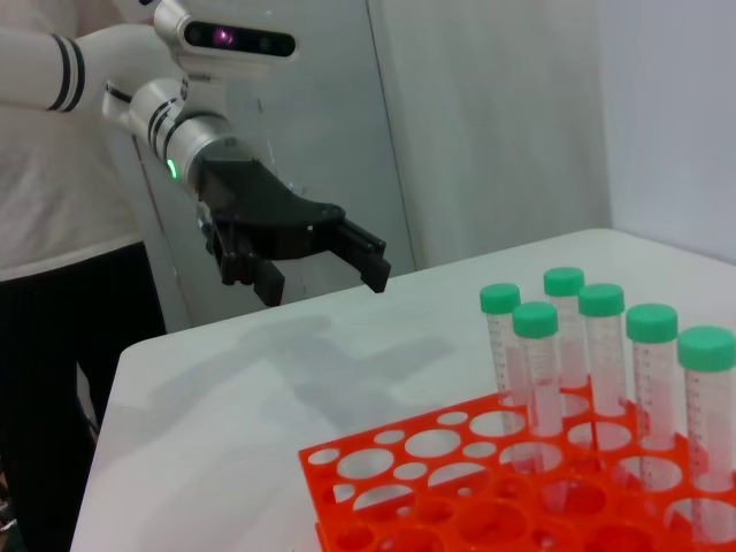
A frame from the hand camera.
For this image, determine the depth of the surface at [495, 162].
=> about 1.37 metres
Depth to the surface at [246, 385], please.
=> about 0.61 metres
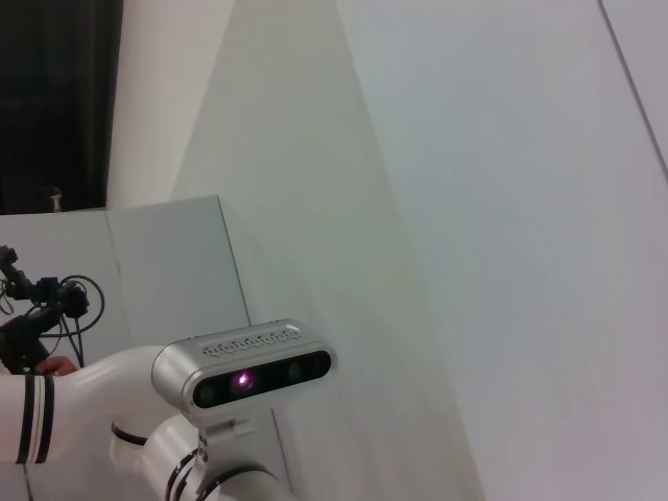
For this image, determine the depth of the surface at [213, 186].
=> about 2.20 metres
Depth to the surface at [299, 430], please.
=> about 1.72 metres
